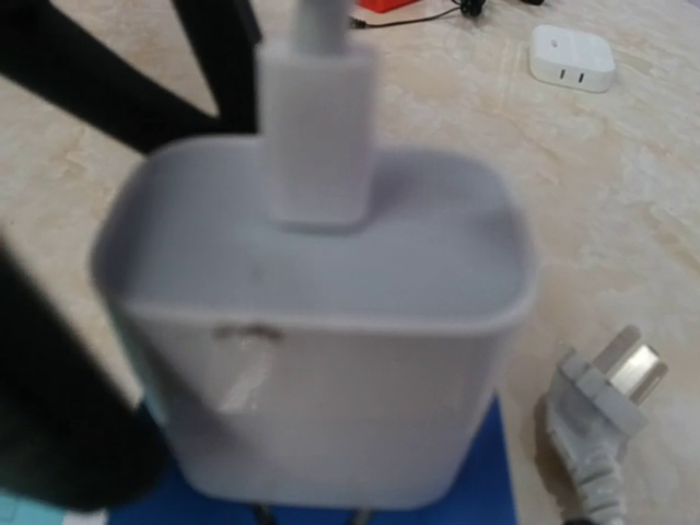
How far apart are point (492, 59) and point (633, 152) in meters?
0.123

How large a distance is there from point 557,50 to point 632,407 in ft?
0.909

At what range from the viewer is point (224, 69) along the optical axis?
0.275ft

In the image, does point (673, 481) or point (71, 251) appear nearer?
point (673, 481)

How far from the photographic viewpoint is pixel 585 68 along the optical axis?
33.2 cm

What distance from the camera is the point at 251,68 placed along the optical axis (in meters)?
0.083

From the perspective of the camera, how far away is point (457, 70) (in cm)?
35.3

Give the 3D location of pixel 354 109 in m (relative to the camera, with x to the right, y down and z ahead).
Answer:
(0.001, -0.013, 0.045)

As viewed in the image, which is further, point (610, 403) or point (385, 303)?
point (610, 403)

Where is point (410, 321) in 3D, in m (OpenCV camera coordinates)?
(0.005, 0.005, 0.046)

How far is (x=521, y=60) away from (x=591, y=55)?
0.159 feet

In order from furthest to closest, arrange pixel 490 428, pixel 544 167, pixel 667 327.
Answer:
pixel 544 167 > pixel 667 327 > pixel 490 428

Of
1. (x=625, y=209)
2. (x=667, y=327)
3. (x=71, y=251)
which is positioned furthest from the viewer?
(x=625, y=209)

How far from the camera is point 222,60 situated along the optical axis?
3.27 inches

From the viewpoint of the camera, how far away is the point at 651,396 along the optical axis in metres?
0.188

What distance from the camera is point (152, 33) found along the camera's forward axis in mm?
391

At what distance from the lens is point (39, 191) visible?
261 mm

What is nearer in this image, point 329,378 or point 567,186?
point 329,378

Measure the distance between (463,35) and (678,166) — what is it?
186 millimetres

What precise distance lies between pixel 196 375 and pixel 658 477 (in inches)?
6.94

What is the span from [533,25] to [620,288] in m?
0.279

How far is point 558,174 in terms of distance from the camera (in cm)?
27.7

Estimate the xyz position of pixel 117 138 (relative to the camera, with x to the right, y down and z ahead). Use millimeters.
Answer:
(-40, -22, 94)
